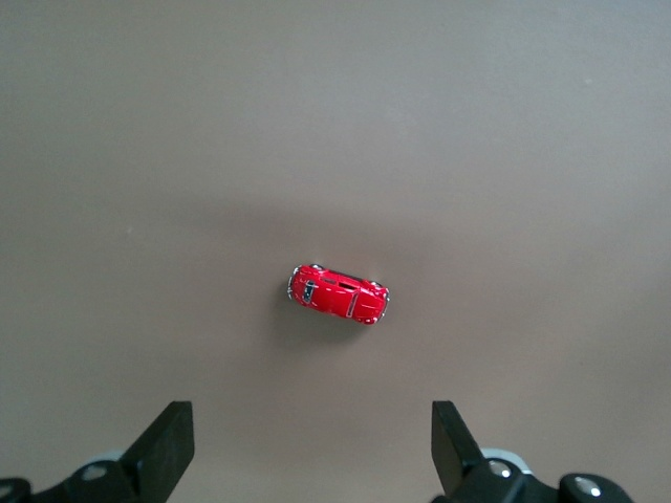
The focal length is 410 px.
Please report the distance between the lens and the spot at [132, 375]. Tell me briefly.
The spot at [132, 375] sits about 49.3 cm away.
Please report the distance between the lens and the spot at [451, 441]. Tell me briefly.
The spot at [451, 441] sits about 12.1 cm away.
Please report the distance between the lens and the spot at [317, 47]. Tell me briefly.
The spot at [317, 47] sits about 40.7 cm away.
